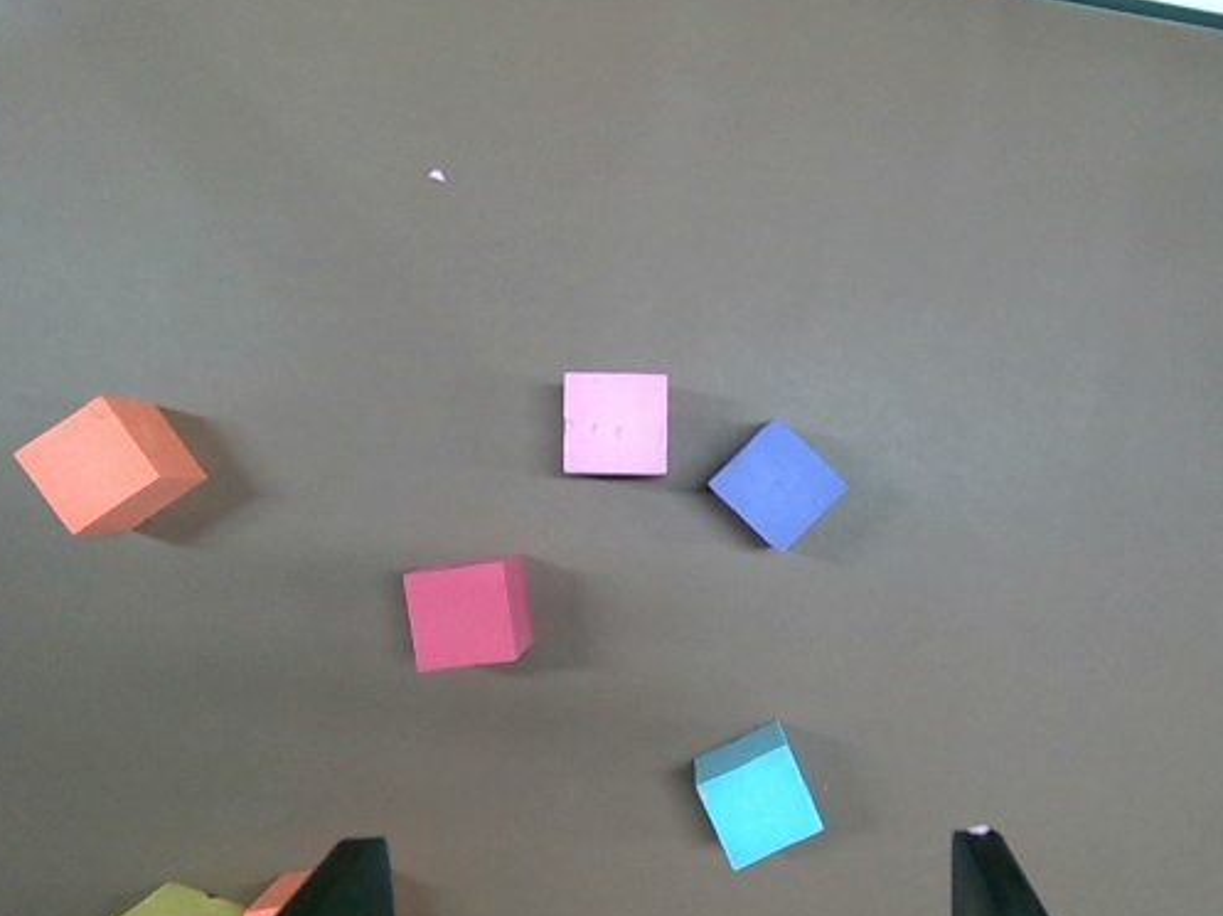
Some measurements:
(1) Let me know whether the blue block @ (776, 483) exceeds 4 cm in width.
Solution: yes
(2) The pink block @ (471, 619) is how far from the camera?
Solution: Estimated at 0.56 m.
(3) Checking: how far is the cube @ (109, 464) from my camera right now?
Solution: I'd say 0.55 m.
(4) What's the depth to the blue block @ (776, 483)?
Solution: Roughly 0.57 m from the viewpoint.
